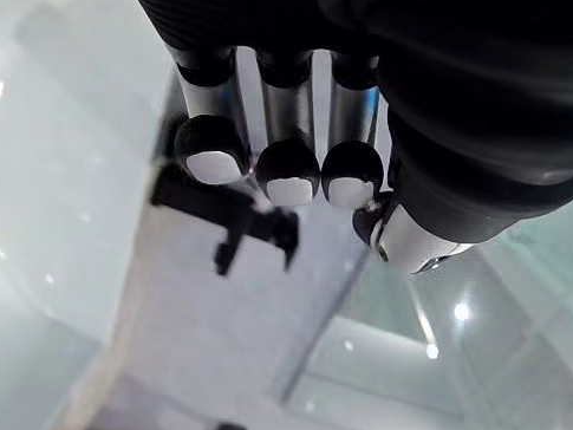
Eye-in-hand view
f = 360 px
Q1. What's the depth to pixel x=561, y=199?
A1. 5.9 centimeters.

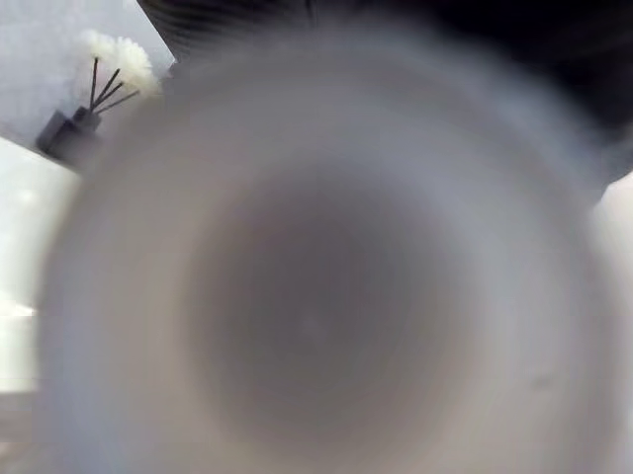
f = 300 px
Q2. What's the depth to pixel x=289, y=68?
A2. 6.5 centimeters.

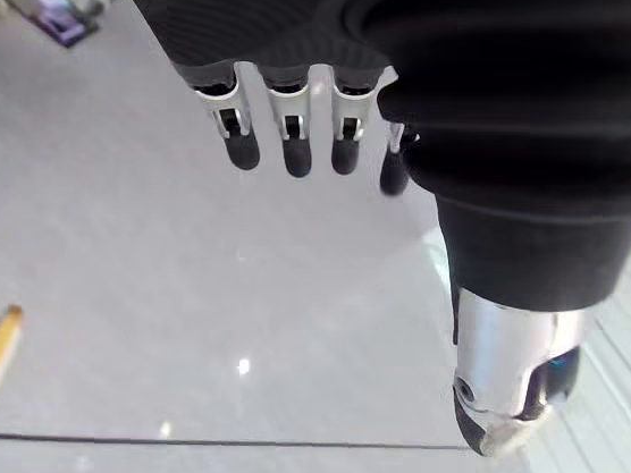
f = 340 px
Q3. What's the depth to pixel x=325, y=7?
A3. 6.9 centimeters.

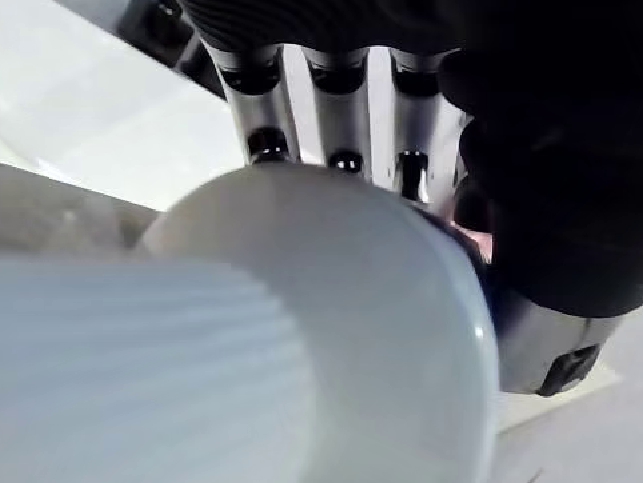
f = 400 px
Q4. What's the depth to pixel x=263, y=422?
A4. 4.9 centimeters.

